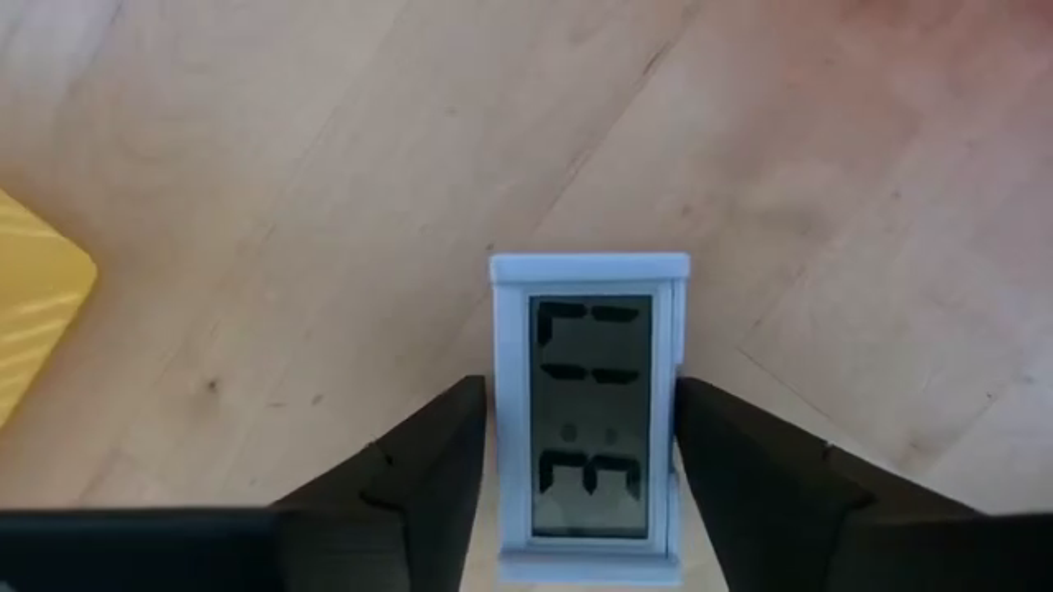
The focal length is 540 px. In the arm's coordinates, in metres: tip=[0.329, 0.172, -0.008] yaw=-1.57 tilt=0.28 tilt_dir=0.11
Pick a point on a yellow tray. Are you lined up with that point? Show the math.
Yellow tray: at (45, 268)
Where the gripper would land: (580, 395)
Error right in the picture ≈ -0.105 m
Error up in the picture ≈ 0.026 m
Picture right, in the arm's axes = (cos(yaw), sin(yaw)) = (cos(-1.57), sin(-1.57)) = (0.001, -1.000)
Picture up, in the arm's axes = (-sin(yaw), cos(yaw)) = (1.000, 0.001)
Move = error right × picture right + error up × picture up = -0.105 × (0.001, -1.000) + 0.026 × (1.000, 0.001) = (0.026, 0.105) m
Goal = tip + move = (0.329, 0.172) + (0.026, 0.105) = (0.355, 0.277) m
Distance to move = √(0.026² + 0.105²) = 0.108 m
Lined up (within 0.02 m)? 0.108 ≥ 0.02, so no
